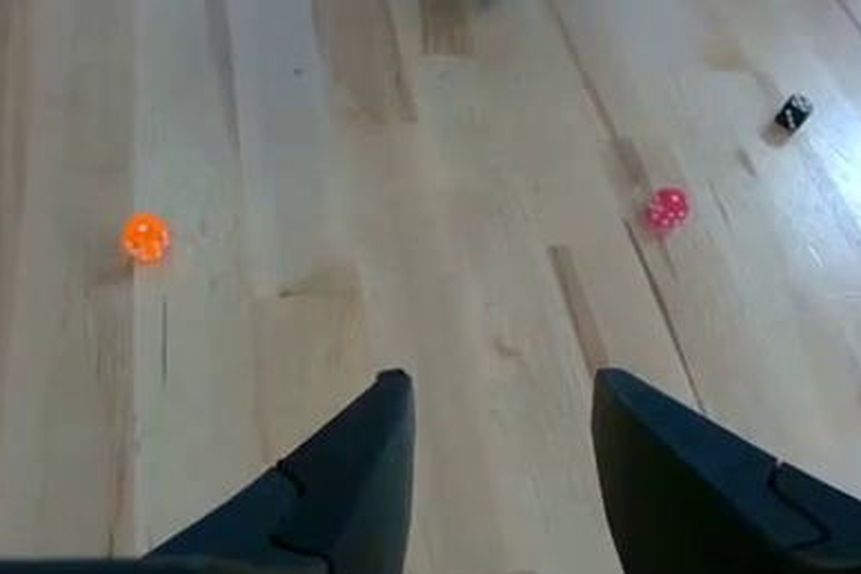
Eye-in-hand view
Question: To place a cup beside the black die @ (793, 116) on the side away from the small orange die @ (145, 234), should it go left or right of the black die @ (793, 116) in the image?
Answer: right

Question: If the arm must approach the small orange die @ (145, 234) from the side without crossing over the pink die @ (668, 208) in the image, should it come from the right or left?
Answer: left

Question: Printing this photo line by line beginning at the top, would the black die @ (793, 116) start printing later than the small orange die @ (145, 234)?
Answer: no

Question: If the black die @ (793, 116) were moved to the opposite side of the gripper, would it then be to the right of the gripper from the camera's view?
Answer: no

